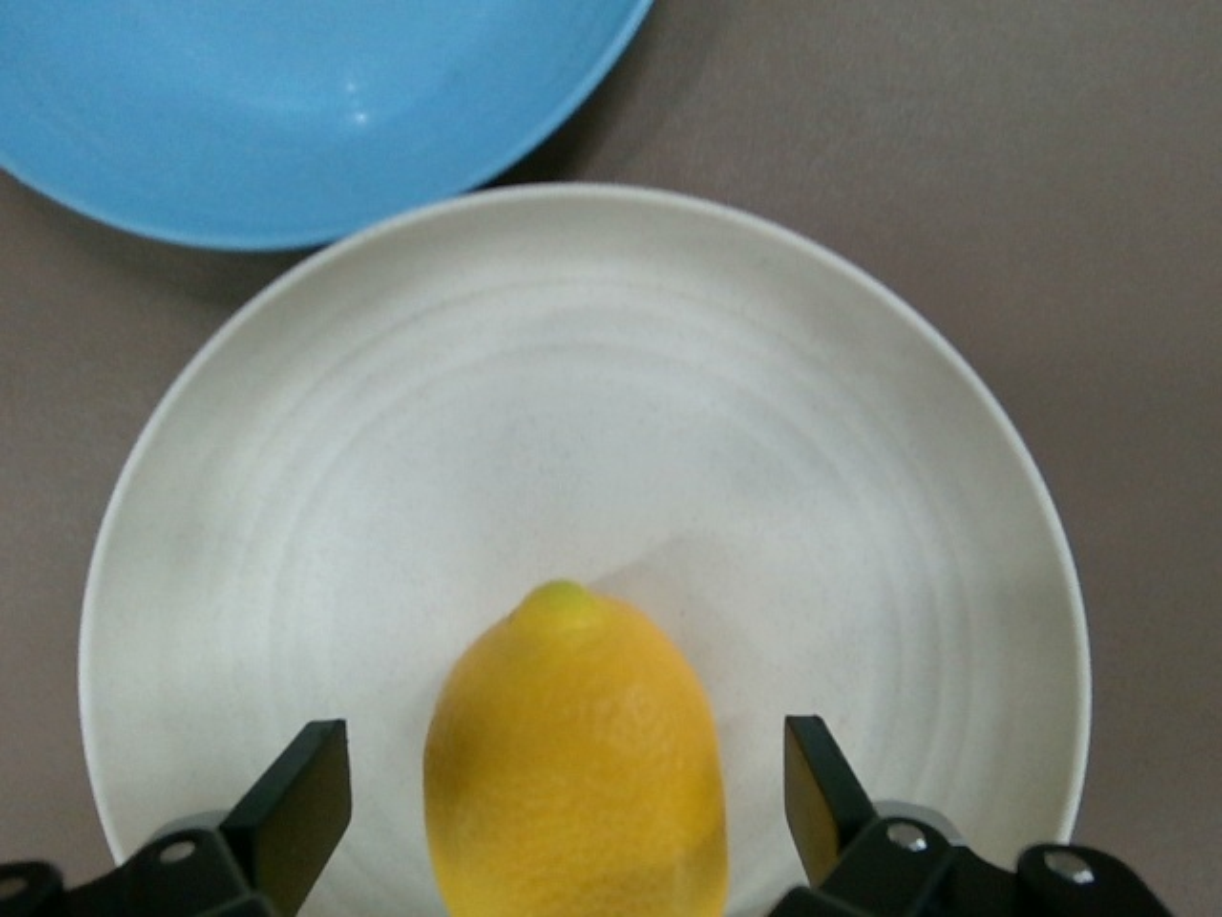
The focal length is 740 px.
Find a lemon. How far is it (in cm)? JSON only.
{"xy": [575, 801], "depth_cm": 13.6}
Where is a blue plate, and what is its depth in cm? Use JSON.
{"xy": [222, 123], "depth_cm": 18.3}
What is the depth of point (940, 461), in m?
0.167
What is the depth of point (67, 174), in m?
0.166
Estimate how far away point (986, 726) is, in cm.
16.9
